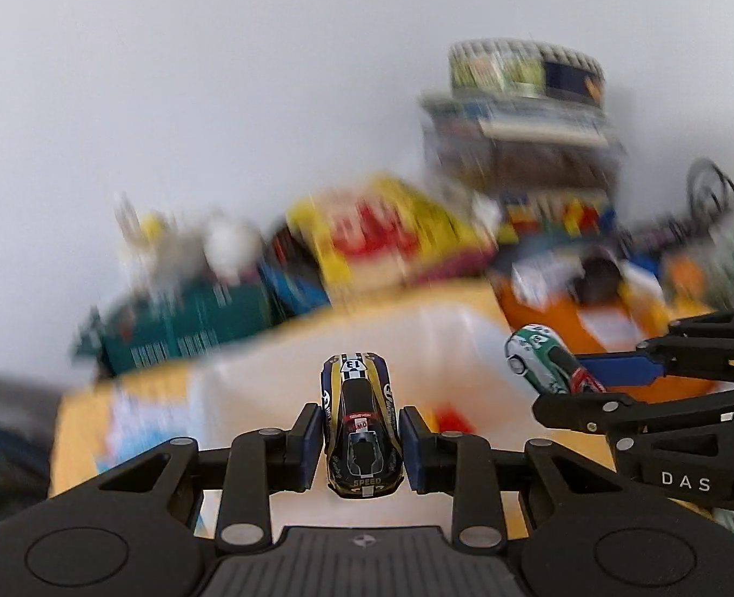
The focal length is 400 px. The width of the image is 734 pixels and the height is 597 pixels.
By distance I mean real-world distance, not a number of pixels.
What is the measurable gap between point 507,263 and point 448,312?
0.243 metres

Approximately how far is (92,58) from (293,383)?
60.7 cm

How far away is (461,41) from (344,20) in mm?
245

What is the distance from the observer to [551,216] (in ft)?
1.979

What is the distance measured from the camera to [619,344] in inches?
15.41

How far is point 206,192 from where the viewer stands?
2.063 feet

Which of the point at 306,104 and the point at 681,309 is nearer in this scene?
the point at 681,309

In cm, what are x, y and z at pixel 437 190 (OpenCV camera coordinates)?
(12.8, -19.7, 71.0)

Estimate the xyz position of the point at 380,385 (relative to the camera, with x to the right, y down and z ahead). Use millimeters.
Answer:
(5, 32, 146)

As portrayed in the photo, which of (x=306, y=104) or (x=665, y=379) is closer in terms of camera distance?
(x=665, y=379)

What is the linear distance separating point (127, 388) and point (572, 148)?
741 millimetres

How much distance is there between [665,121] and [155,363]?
885 millimetres

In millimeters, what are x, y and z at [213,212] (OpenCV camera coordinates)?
(-237, -136, 584)

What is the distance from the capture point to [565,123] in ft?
1.567

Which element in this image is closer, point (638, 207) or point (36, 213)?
point (36, 213)

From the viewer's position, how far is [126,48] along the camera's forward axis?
0.468 metres

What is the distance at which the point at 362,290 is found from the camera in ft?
1.756

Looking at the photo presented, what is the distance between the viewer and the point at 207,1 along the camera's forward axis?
487 mm

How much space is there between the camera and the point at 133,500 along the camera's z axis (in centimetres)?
6.0

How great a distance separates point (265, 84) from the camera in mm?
591

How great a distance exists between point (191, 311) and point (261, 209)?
0.773 feet

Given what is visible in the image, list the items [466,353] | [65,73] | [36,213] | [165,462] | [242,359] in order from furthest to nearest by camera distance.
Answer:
[36,213] → [65,73] → [466,353] → [242,359] → [165,462]

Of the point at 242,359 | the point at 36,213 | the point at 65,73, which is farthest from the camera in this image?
the point at 36,213
